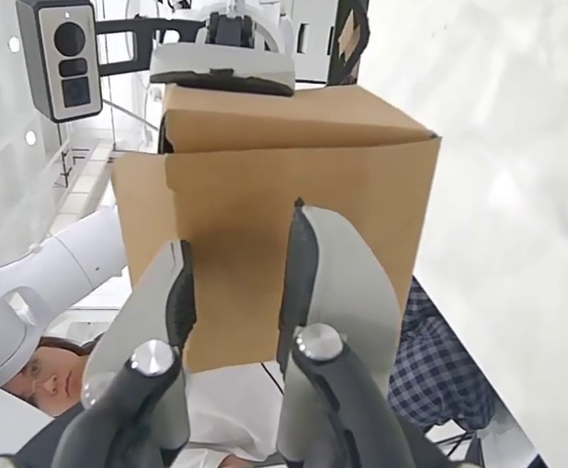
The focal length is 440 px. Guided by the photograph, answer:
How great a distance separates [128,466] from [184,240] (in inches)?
2.59

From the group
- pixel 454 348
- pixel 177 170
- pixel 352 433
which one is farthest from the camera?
pixel 454 348

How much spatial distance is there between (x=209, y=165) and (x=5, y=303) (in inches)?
17.69

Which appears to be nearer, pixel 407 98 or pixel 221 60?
pixel 221 60

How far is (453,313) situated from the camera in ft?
1.42

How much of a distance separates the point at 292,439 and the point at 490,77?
36.8cm

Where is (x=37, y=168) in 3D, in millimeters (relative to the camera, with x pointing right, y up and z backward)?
(-3744, 1001, -6394)

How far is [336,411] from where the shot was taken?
0.08 meters

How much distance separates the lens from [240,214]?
134 mm

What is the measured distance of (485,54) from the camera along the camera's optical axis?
37.3cm

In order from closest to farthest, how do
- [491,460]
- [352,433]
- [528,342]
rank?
[352,433] → [528,342] → [491,460]

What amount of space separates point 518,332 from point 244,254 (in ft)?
0.96

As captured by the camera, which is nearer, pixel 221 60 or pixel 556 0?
pixel 221 60

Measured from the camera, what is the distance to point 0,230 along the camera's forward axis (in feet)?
18.38

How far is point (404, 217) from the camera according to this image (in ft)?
0.50

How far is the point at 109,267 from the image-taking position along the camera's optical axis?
55.1 centimetres

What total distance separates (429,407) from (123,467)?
0.71m

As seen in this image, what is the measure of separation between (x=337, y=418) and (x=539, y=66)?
1.090 feet

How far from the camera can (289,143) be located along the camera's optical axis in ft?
0.44

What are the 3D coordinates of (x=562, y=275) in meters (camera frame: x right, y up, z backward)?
(0.190, -0.028, -0.302)

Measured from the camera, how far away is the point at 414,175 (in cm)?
14.7

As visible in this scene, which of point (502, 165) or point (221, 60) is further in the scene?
point (502, 165)

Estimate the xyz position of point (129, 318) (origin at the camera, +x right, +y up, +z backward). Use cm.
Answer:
(-3.5, -1.9, -9.7)
